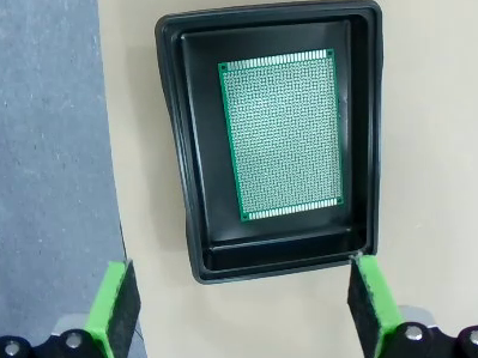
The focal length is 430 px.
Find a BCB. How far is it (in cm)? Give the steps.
Pixel: (282, 137)
Opposite edges: (229, 142), (339, 126)
Size in pixels = √((339 - 229)² + (142 - 126)²) = 111 px
Real size ≈ 7.9 cm
Distance from the camera = focal length × real size / size in pixels = 430 × 7.9 / 111 = 30.6 cm
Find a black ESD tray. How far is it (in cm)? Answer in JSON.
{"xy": [181, 157], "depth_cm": 26.5}
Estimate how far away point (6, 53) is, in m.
1.069
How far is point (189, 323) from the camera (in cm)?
34.9
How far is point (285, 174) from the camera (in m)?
0.309
